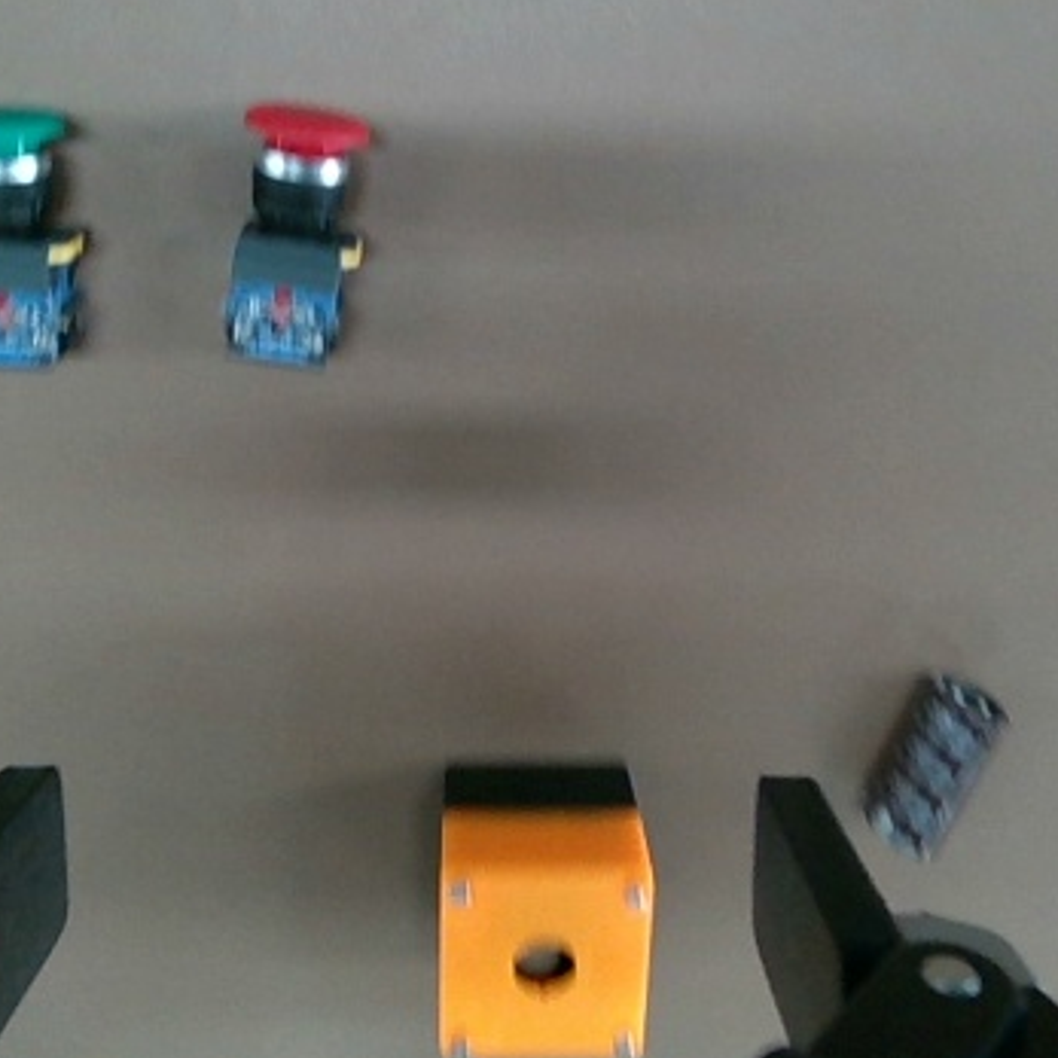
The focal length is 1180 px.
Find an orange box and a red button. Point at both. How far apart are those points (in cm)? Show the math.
Orange box: at (547, 931), depth ≈ 39.9 cm
Red button: at (297, 230), depth ≈ 36.6 cm
Gap in the image plane ≈ 24.7 cm
Depth gap = 39.9 − 36.6 = 3.3 cm
Total distance = √(gap in the image plane² + depth gap²) = √(24.7² + 3.3²) = 24.9 cm
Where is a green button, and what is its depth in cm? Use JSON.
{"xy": [4, 224], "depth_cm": 35.9}
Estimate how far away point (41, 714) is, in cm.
43.8
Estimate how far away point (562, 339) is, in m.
0.403
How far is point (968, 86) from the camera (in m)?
0.382
